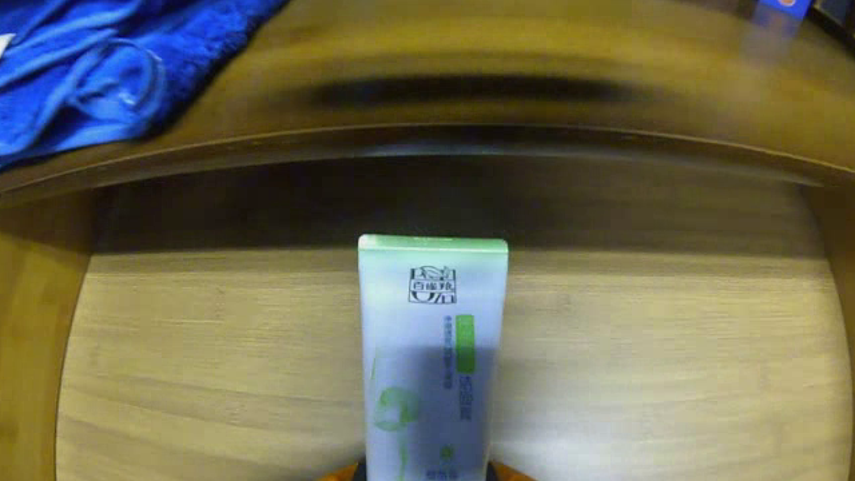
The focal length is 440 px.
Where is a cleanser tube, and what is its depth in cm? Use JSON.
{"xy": [433, 278], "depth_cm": 10.8}
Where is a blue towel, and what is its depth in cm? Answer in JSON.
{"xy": [130, 60], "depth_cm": 7.8}
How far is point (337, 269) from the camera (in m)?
0.20
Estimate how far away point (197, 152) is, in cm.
9.7
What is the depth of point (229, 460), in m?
0.18
